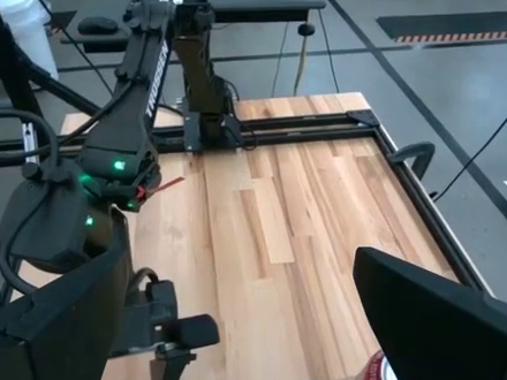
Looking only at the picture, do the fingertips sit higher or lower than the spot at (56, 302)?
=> higher
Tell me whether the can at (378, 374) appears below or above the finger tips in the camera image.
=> below
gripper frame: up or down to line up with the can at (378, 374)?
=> down
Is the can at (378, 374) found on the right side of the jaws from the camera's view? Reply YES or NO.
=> YES
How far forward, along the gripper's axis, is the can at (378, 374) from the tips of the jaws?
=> 104 millimeters
